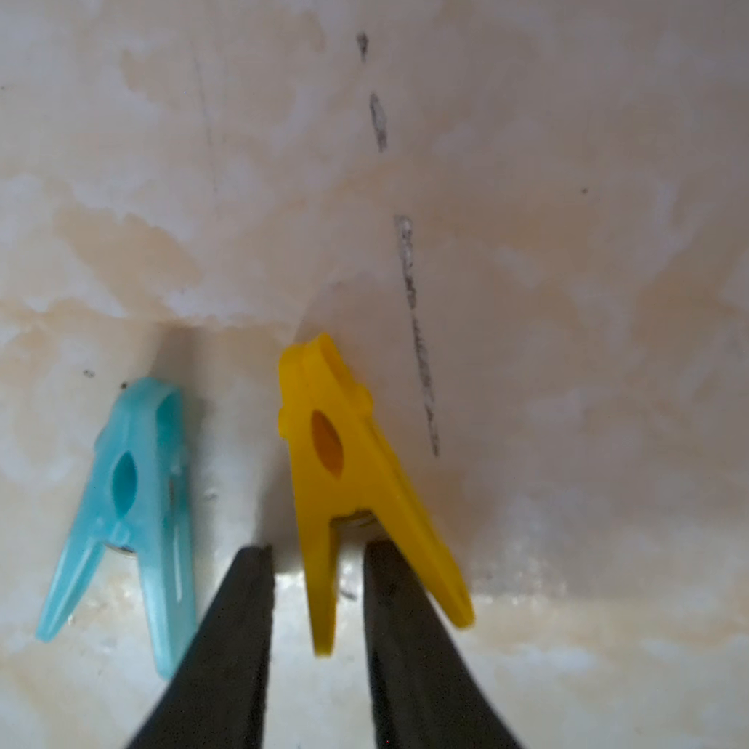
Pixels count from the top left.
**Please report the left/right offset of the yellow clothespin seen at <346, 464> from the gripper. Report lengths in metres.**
right by 0.005 meters

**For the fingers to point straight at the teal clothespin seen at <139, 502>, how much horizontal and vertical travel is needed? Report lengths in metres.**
left by 0.032 meters; up by 0.018 meters

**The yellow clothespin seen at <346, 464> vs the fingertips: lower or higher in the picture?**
higher

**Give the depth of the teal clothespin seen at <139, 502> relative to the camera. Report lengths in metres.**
0.089 meters

